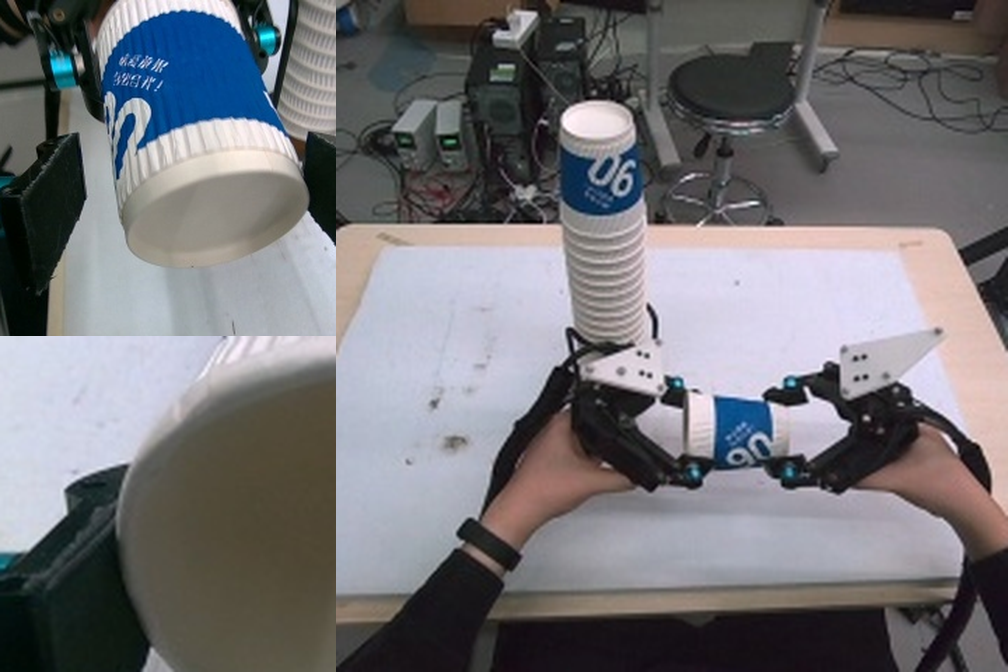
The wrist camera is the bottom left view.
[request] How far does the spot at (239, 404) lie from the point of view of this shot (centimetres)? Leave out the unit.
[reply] 6.5
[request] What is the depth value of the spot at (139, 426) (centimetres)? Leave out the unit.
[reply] 31.1
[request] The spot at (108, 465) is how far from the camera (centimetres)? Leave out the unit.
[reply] 29.7
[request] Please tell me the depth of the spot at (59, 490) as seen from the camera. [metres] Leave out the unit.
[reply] 0.291
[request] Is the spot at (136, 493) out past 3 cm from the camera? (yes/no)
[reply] yes
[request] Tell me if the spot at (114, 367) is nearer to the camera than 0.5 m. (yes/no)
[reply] yes
